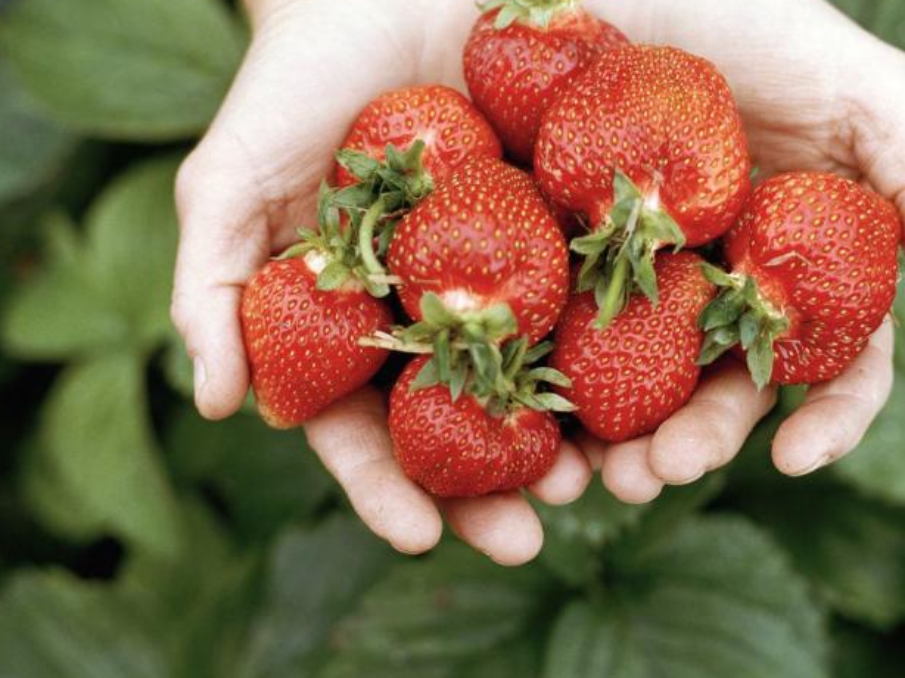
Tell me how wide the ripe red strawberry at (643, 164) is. approx. 51 mm
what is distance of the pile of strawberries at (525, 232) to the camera approx. 482 mm
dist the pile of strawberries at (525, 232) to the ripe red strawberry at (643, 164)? approx. 33 mm
